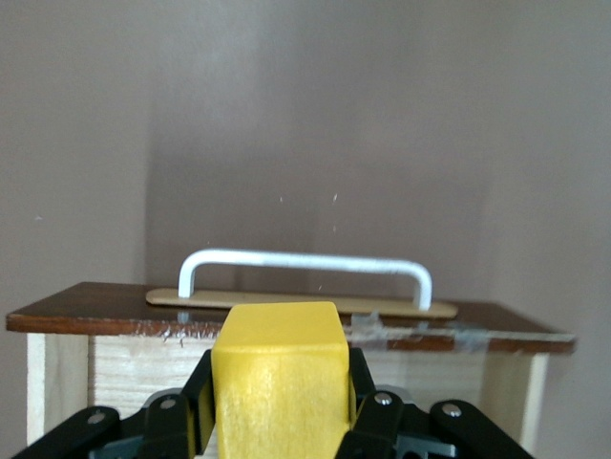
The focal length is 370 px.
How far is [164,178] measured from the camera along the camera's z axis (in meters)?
0.362

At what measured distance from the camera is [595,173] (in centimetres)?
40.2

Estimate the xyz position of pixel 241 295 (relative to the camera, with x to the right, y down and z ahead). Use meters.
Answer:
(-0.044, 0.043, 0.246)

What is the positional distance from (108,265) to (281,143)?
0.698 feet

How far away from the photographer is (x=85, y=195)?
0.358 m

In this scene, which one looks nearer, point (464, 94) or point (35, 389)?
point (35, 389)

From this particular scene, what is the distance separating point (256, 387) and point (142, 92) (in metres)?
0.316

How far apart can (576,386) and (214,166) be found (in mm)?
494

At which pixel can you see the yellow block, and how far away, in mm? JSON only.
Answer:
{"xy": [281, 378], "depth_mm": 133}

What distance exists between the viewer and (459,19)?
0.362 meters

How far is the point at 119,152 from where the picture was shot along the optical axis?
35.4cm

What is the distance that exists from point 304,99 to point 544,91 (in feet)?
0.827

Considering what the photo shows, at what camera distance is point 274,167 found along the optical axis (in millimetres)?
370

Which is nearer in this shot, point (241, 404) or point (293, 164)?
point (241, 404)

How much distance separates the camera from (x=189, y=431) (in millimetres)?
101

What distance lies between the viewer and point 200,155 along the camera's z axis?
0.362m

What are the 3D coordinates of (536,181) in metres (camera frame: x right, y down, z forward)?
(0.247, -0.054, 0.397)

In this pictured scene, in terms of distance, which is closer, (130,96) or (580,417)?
(130,96)
